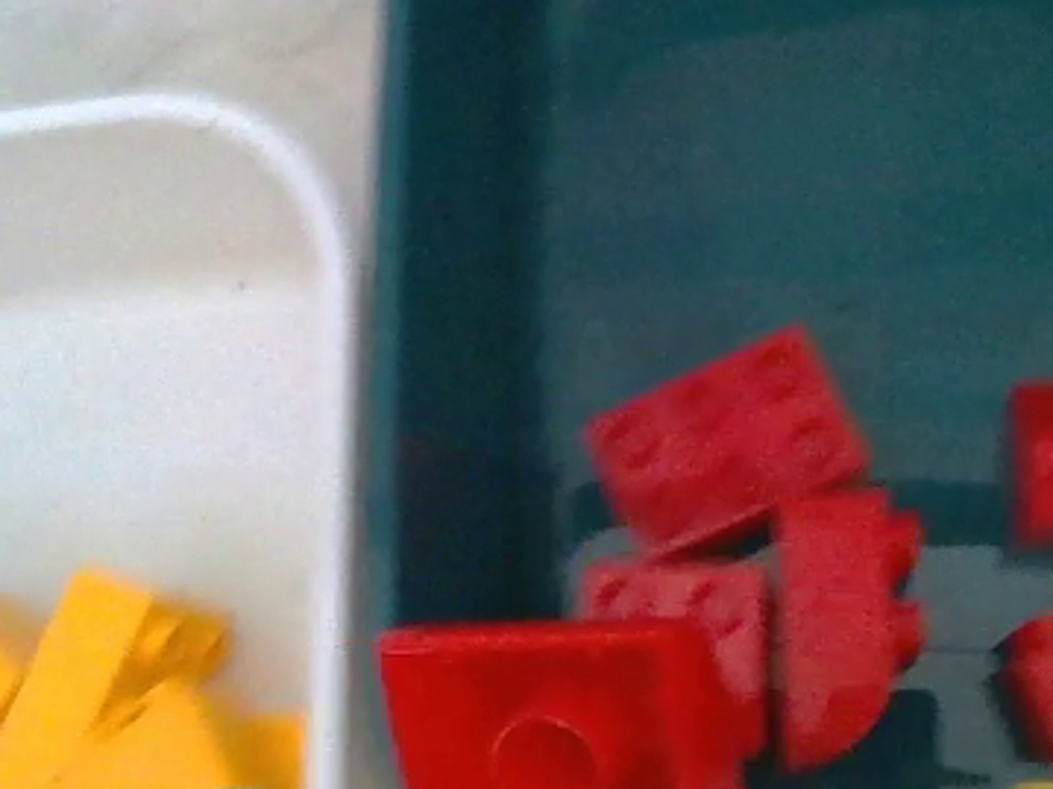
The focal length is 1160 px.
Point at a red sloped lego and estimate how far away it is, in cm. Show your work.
Position in the image: (740, 438)
Edge pixels: (611, 502), (837, 396)
Size in pixels = sqrt((837 - 611)^2 + (502 - 396)^2) = 250 px
True size: about 4.9 cm
Depth = focal length * true size / size in pixels = 1160 * 4.9 / 250 = 22.7 cm
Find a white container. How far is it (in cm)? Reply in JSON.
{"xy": [16, 350], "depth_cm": 28.8}
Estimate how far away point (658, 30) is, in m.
0.277
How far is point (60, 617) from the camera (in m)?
0.229
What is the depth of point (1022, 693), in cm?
20.7
